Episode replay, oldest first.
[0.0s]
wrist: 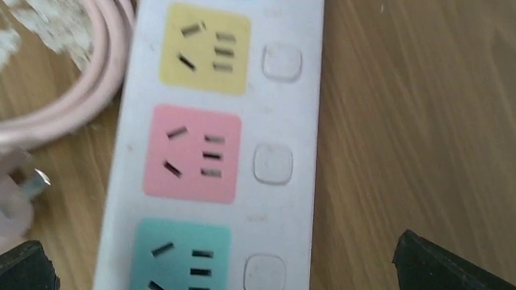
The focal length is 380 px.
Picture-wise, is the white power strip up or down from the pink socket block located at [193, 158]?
Down.
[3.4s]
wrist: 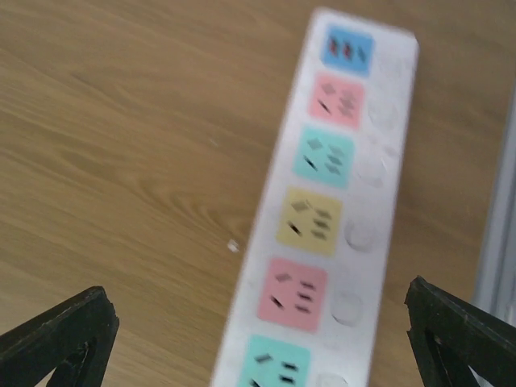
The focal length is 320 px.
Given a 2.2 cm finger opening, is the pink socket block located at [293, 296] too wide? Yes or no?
Yes.
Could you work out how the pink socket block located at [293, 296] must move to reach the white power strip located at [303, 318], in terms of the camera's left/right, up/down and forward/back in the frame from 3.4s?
Right by 0.5 cm, down by 1.1 cm and back by 0.3 cm.
